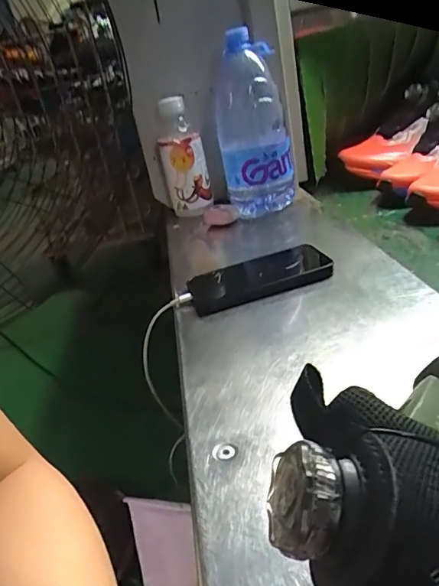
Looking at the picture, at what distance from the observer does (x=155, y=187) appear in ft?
2.66

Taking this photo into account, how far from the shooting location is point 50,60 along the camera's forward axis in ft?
6.90

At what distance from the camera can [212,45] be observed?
0.67 meters

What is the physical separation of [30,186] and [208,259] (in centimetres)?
187.0

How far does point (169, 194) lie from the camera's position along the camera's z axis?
0.78 meters

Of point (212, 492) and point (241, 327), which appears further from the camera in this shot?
point (241, 327)

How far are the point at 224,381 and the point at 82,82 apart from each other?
6.855ft

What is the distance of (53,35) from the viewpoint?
209.3cm

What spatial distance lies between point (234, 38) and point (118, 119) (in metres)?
1.63

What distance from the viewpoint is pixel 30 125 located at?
2.16 metres

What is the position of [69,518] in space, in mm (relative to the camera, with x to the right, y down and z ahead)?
(-81, 122, 254)

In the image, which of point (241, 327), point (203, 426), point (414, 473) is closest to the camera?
point (414, 473)

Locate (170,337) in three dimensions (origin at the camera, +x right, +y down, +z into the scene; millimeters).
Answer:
(-133, 121, 1267)

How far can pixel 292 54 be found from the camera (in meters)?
0.73

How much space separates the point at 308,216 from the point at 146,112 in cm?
30.8

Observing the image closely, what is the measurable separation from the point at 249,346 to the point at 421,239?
0.32 m

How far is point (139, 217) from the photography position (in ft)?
7.83

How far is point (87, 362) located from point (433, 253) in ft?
7.80

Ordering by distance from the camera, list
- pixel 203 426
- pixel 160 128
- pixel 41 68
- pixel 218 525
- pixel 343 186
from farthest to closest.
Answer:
pixel 41 68
pixel 343 186
pixel 160 128
pixel 203 426
pixel 218 525

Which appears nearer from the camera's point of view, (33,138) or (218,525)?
(218,525)

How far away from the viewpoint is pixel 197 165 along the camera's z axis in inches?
28.38

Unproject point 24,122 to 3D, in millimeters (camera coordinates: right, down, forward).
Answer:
(-893, -777, 2144)

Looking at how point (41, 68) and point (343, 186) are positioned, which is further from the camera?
point (41, 68)
